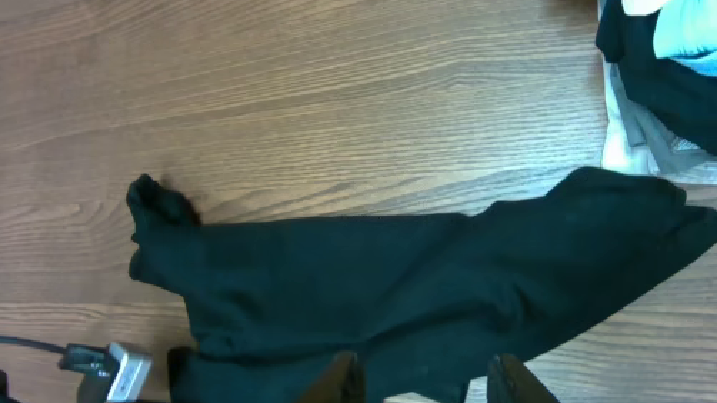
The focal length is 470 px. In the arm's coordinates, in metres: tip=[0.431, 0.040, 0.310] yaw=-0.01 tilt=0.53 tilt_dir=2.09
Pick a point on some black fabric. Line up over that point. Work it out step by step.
Black fabric: at (439, 290)
Spot straight below the gripper: (529, 259)
Gap right in the picture ≈ -0.078 m
Gap up in the picture ≈ -0.031 m
Picture right, in the arm's axes = (cos(yaw), sin(yaw)) = (cos(-0.01), sin(-0.01)) = (1.000, -0.010)
Picture up, in the arm's axes = (-sin(yaw), cos(yaw)) = (0.010, 1.000)
Move = gap right · picture right + gap up · picture up = -0.078 · (1.000, -0.010) + (-0.031) · (0.010, 1.000) = (-0.078, -0.030) m
Goal = tip + move = (0.431, 0.040) + (-0.078, -0.030) = (0.353, 0.010) m
Length of the move = √((-0.078)² + (-0.030)²) = 0.084 m
Lined up to begin with (within 0.02 m)? 0.084 ≥ 0.02, so no
